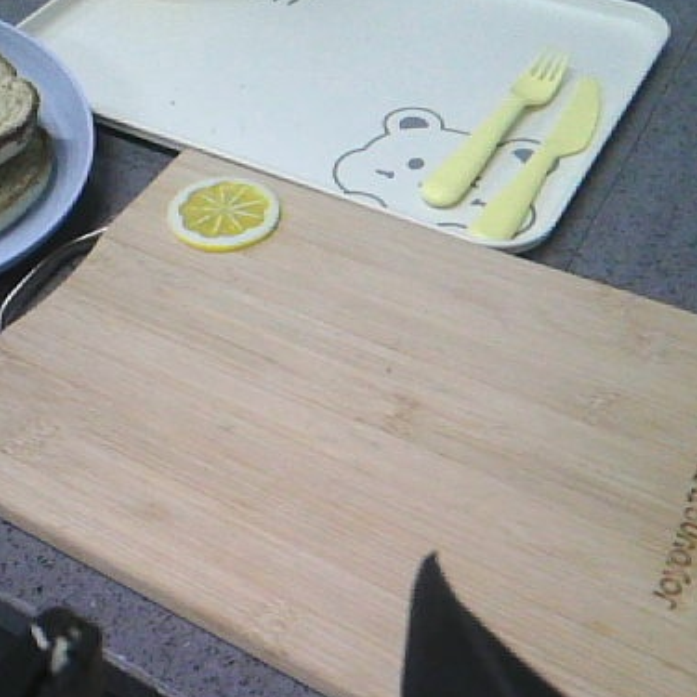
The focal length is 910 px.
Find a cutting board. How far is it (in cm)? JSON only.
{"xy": [253, 430], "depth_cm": 39.0}
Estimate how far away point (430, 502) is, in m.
0.363
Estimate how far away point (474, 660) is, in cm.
9.3
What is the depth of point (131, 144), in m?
0.550
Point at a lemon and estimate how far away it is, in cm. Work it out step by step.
Position in the image: (223, 214)
Endpoints: (168, 213), (279, 213)
Size in the image = 279 - 168 = 111 px
Physical size ≈ 5.8 cm
Depth = focal length · physical size / size in the image = 910 · 5.8 / 111 = 47.5 cm
